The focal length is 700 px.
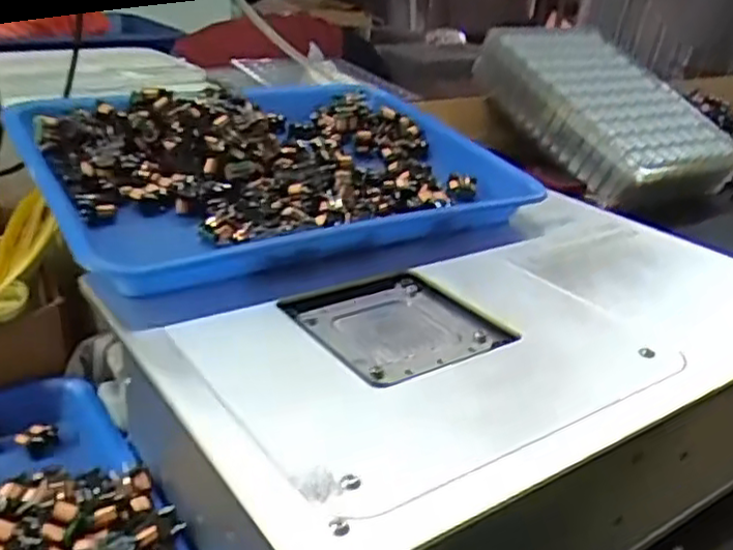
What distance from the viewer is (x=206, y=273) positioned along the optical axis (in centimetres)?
38.3

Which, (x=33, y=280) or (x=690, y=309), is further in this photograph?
(x=33, y=280)

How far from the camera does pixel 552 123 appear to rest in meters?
0.955

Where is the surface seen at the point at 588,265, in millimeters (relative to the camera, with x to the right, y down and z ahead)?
(144, -6, 457)

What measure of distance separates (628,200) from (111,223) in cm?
67.7

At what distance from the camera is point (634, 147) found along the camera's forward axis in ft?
2.986

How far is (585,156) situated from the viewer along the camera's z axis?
0.940 meters

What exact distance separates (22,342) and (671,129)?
88.0 cm

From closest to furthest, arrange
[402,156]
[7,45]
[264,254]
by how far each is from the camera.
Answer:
[264,254], [402,156], [7,45]

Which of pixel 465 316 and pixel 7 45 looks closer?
pixel 465 316

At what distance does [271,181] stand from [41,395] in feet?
0.706

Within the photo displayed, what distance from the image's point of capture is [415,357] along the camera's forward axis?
13.88 inches

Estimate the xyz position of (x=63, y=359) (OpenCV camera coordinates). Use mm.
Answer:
(-219, 61, 505)

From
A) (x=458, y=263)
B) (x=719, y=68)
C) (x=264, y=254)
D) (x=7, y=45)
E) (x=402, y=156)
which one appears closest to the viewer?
(x=264, y=254)

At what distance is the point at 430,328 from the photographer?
14.96 inches

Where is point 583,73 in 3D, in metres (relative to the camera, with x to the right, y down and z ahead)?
(0.324, -0.301, 1.049)

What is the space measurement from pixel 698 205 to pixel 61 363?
83.3 cm

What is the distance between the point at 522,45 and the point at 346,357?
0.834m

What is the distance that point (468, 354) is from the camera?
359 millimetres

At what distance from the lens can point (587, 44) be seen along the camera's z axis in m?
1.127

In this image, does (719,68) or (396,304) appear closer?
(396,304)

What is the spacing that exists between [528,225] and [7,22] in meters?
0.803

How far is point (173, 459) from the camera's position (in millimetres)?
373
